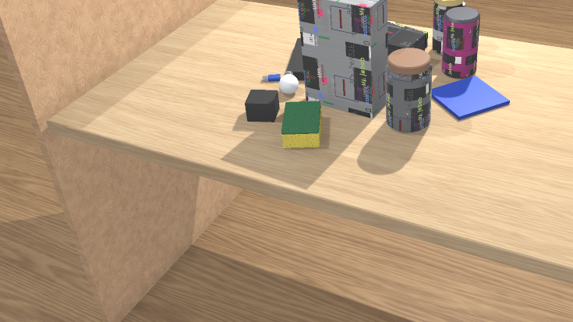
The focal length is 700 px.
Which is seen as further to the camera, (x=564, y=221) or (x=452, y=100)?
(x=452, y=100)

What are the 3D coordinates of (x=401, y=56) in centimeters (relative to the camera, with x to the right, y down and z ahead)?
(19.2, -17.5, 117.5)

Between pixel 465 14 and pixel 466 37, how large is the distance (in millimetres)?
42

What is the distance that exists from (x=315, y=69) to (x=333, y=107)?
0.259 ft

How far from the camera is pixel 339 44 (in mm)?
1218

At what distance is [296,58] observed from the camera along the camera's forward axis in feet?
4.708

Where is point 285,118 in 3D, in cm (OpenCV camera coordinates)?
(-0.1, -7.4, 122.7)

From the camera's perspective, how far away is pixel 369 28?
1.162 meters

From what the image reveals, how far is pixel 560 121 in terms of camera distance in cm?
120.8

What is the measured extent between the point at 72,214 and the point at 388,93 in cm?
74.5

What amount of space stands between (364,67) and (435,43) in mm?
281

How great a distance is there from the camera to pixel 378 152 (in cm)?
118.2

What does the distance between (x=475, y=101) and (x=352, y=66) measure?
23.6 centimetres

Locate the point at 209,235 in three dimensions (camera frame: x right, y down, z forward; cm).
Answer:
(-21.8, 20.9, 198.2)

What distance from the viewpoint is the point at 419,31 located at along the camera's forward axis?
145.3cm

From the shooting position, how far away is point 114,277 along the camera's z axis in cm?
168.6

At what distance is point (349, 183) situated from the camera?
3.677 feet

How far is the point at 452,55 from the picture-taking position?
132.7 cm

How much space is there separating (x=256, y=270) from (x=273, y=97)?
70.1cm
